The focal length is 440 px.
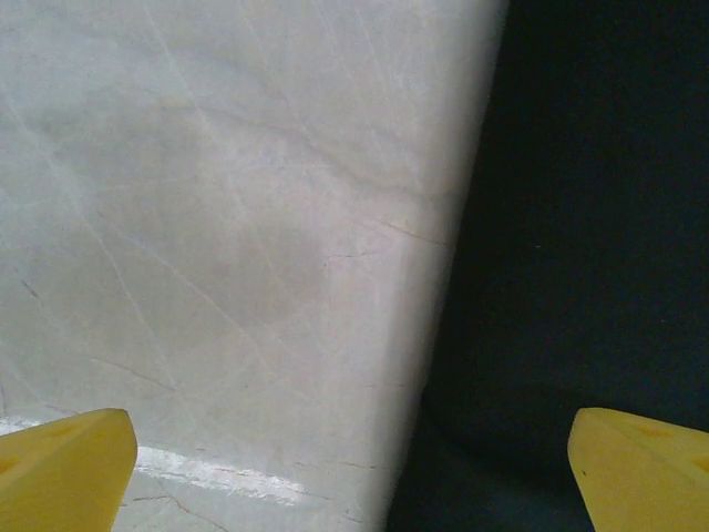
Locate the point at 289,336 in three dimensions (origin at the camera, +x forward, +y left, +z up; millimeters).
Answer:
(142, 19, -22)

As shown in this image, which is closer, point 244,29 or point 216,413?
point 244,29

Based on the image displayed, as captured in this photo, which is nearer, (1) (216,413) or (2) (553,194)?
(1) (216,413)

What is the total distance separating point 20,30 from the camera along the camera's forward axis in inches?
3.83

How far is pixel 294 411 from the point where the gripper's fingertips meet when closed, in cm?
6.0

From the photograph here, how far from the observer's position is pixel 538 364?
178 millimetres

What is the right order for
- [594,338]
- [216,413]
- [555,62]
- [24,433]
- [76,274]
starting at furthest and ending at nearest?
[594,338] > [555,62] > [216,413] > [76,274] > [24,433]

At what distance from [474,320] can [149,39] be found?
142 mm

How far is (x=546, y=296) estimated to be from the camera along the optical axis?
17.5 centimetres

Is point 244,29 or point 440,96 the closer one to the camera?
point 244,29

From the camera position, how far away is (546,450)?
0.593 feet

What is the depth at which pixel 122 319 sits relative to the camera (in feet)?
0.391

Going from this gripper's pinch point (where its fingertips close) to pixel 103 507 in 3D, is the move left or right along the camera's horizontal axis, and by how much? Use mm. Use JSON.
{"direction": "left", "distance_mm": 48}

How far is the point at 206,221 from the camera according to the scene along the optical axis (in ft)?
0.404

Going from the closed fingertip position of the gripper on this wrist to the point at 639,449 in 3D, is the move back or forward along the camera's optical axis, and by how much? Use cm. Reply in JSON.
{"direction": "back", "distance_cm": 2.1}

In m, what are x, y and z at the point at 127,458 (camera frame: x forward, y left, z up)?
(0.091, 0.047, -0.040)

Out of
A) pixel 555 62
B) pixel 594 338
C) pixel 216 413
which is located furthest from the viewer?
pixel 594 338

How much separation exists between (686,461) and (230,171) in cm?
11.7

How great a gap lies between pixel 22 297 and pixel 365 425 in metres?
0.115

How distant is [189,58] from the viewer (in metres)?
0.112

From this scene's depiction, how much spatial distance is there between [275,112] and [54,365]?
3.59 inches

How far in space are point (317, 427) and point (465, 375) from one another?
2.47 inches

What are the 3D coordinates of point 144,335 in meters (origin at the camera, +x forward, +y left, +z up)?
(0.122, 0.058, -0.019)

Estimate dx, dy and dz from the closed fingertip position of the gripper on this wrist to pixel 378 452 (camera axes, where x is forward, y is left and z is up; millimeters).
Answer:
(75, -11, -36)

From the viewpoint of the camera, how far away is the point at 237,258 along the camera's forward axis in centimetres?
12.9

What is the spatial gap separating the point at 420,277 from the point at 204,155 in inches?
3.30

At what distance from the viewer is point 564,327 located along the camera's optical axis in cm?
17.8
